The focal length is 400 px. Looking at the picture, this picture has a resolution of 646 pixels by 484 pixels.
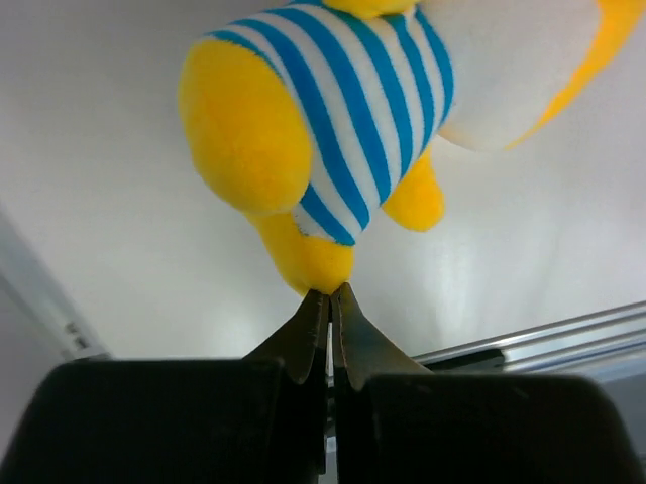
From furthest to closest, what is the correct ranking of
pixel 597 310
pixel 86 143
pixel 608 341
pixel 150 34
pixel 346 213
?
pixel 608 341 > pixel 597 310 > pixel 86 143 > pixel 150 34 > pixel 346 213

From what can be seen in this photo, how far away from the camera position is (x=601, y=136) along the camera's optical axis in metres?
0.254

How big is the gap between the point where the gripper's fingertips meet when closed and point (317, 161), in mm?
58

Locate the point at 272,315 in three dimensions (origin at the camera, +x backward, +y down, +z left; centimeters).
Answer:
(-29.5, 5.4, 4.2)

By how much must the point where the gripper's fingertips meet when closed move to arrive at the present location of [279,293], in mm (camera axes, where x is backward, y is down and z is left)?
(-134, 18, 36)

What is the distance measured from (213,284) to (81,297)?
3.33 inches

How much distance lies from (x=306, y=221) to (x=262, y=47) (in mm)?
49

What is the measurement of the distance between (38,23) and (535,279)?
1.184 feet

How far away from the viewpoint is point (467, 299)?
1.077 ft

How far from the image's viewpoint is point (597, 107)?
0.788ft

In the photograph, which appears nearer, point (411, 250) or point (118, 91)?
point (118, 91)

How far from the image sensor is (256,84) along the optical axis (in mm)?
95

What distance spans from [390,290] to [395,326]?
4.4 centimetres

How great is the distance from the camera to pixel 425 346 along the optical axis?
0.356m

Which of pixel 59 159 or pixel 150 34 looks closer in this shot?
pixel 150 34

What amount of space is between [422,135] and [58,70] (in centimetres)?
16.7

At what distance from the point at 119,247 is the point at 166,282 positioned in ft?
0.124

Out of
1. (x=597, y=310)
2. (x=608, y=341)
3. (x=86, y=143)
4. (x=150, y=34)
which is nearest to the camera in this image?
(x=150, y=34)

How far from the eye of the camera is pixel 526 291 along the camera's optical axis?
337mm

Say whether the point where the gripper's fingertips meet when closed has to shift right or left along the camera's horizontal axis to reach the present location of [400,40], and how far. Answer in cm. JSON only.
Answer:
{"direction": "right", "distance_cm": 1.8}

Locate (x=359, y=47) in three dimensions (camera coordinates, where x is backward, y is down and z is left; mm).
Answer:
(-100, -50, -8)

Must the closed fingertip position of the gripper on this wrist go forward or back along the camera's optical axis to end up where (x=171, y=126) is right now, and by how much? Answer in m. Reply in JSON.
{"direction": "forward", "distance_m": 0.051}

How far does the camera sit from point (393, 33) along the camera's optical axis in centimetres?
10.4

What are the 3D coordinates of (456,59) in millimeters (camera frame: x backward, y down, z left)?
(-117, -55, -38)

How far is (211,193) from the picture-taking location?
22.7 cm

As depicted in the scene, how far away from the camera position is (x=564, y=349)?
0.406m
